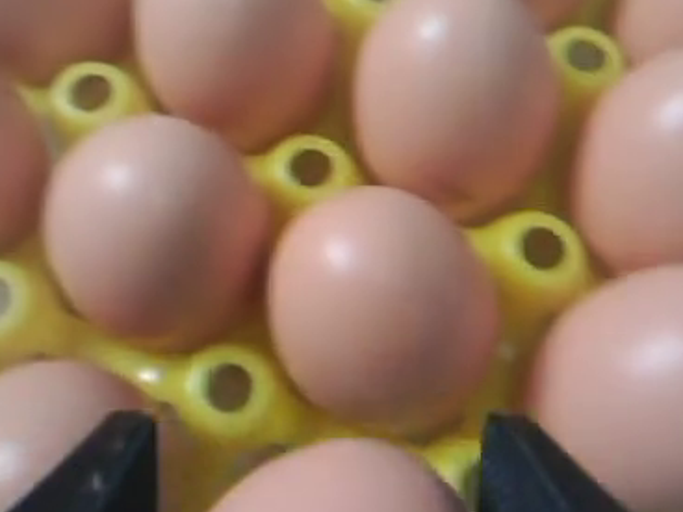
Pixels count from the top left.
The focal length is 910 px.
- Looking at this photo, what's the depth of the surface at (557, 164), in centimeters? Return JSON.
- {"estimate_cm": 19.3}
